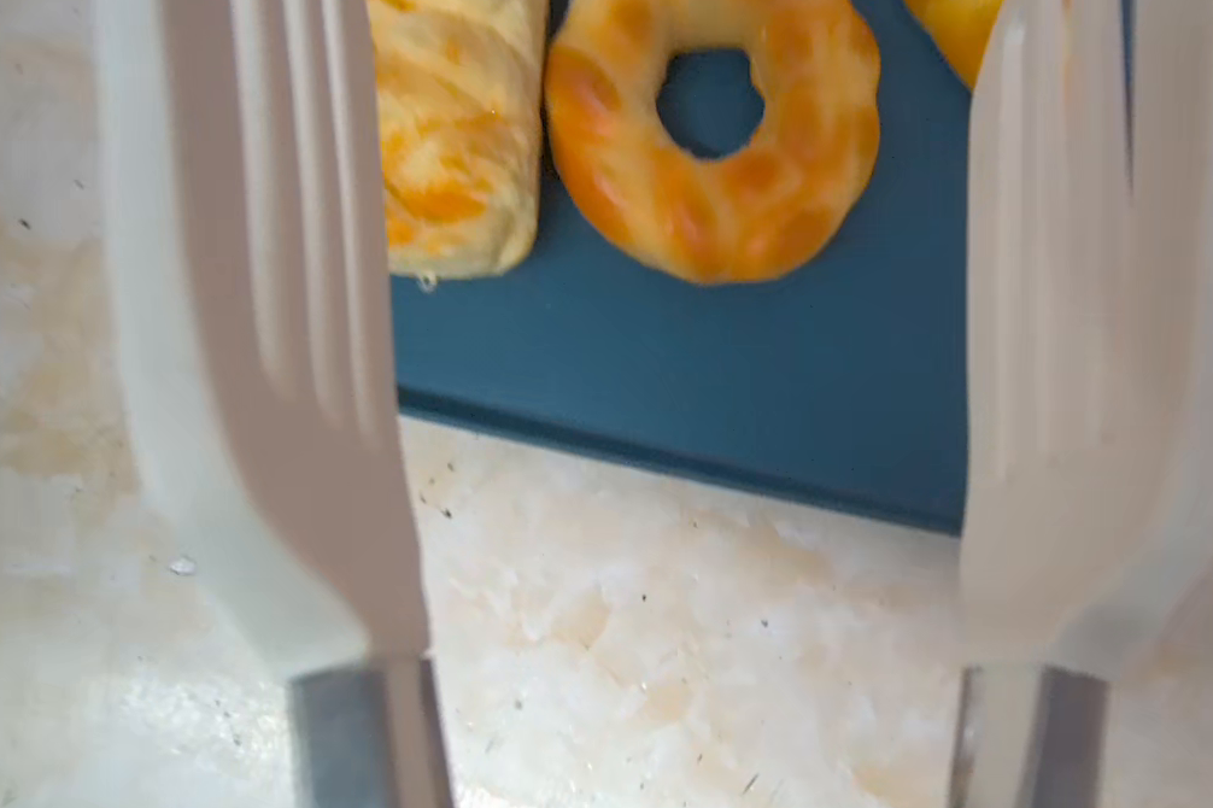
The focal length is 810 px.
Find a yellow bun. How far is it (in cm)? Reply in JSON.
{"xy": [726, 220], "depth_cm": 24.5}
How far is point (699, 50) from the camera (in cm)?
27.3
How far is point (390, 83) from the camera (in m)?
0.22
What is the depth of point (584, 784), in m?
0.26
